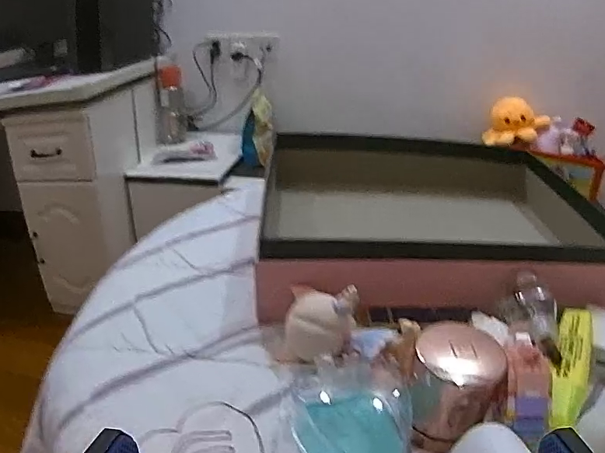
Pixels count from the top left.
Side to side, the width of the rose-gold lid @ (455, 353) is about 46 mm.
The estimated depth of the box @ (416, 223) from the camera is 435 mm.
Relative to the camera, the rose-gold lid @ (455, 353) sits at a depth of 221 mm.
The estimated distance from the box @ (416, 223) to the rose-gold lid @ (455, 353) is 234 mm.
